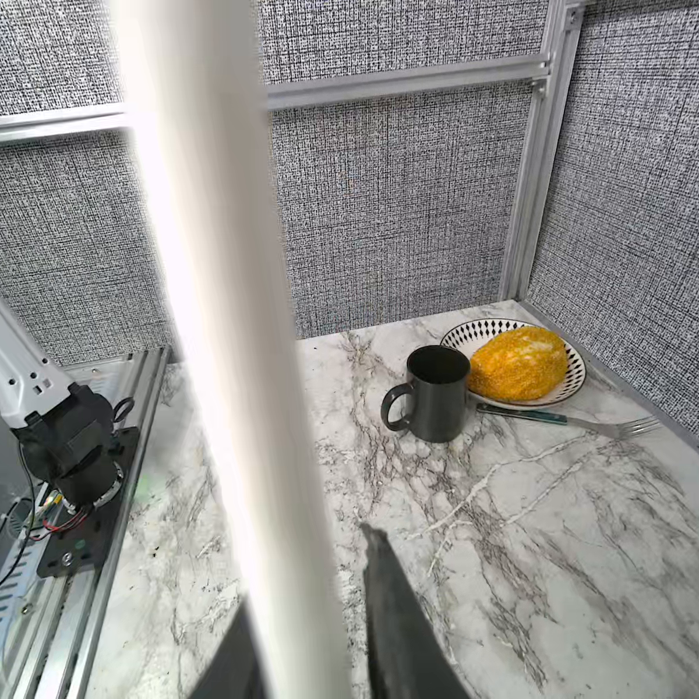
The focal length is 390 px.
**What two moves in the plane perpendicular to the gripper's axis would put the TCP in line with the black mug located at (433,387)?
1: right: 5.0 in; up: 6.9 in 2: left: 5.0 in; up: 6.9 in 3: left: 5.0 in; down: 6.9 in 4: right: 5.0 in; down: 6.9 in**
4

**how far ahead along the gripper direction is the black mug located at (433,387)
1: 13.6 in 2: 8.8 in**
1

